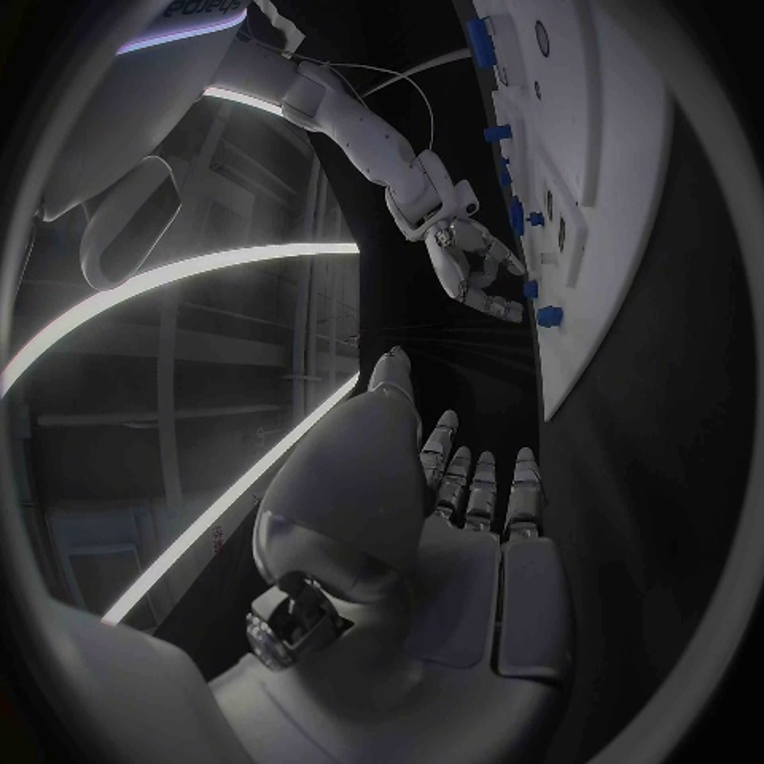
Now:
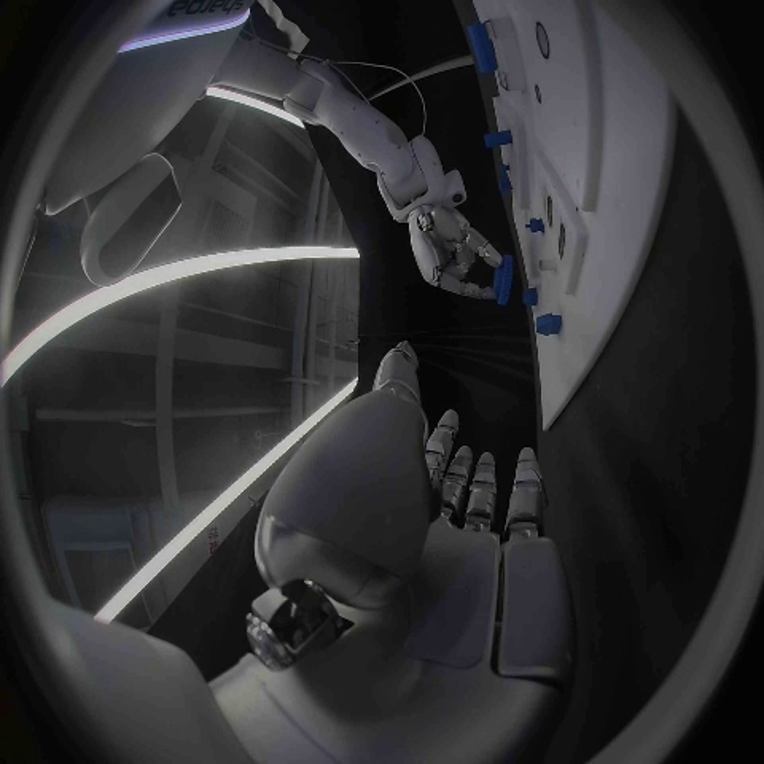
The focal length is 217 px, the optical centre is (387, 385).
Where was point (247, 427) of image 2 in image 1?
[249, 425]
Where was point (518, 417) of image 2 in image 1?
[519, 410]
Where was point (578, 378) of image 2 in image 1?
[579, 369]
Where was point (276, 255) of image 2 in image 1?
[275, 253]
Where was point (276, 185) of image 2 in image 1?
[274, 183]
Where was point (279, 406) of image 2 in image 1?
[280, 404]
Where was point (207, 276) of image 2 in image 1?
[207, 275]
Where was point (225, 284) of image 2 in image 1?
[224, 283]
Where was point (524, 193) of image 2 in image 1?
[524, 187]
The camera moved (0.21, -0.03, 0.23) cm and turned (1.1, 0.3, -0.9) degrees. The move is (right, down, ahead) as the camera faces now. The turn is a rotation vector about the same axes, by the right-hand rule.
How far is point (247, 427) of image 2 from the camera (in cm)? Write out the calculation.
Match in image 1: (249, 425)
Lens distortion: too large to triangulate
Estimated depth ~ 199.9 cm
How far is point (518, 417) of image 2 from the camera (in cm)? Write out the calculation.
Match in image 1: (519, 410)
Lens distortion: too large to triangulate
Estimated depth ~ 77.7 cm
